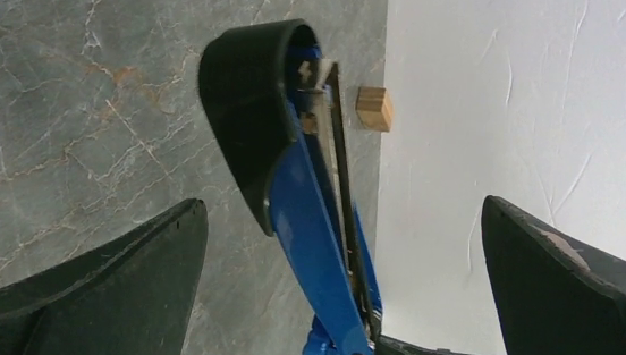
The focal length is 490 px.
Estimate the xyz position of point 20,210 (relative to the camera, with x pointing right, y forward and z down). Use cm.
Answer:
(-10.1, 17.9, 1.1)

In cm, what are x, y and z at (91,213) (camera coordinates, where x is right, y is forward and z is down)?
(-9.1, 20.9, 1.5)

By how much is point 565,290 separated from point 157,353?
0.087 metres

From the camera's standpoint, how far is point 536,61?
1.980 ft

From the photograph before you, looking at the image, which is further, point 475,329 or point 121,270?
point 475,329

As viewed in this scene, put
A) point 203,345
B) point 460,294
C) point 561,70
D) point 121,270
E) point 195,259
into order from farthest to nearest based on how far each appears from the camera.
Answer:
point 460,294 > point 561,70 > point 203,345 > point 195,259 > point 121,270

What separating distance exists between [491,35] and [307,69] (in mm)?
572

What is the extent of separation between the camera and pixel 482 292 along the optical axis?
71.9 cm

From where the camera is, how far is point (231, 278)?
32.7 centimetres

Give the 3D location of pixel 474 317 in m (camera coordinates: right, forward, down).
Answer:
(0.245, 0.736, 0.210)

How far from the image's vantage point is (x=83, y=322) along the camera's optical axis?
0.084 meters

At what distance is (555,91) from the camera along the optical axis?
23.80 inches

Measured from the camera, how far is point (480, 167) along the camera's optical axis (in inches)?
26.32

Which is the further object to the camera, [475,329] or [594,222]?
[475,329]

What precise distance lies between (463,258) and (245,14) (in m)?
0.540

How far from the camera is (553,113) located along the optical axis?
0.613 metres

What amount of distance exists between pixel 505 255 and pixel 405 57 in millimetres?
578

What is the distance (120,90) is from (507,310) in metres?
0.174

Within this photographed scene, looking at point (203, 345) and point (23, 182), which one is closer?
point (23, 182)

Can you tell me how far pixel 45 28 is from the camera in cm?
17.5

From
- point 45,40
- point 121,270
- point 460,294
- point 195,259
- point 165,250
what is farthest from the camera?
point 460,294

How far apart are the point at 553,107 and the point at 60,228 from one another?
593 mm

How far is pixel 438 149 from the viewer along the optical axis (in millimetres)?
684
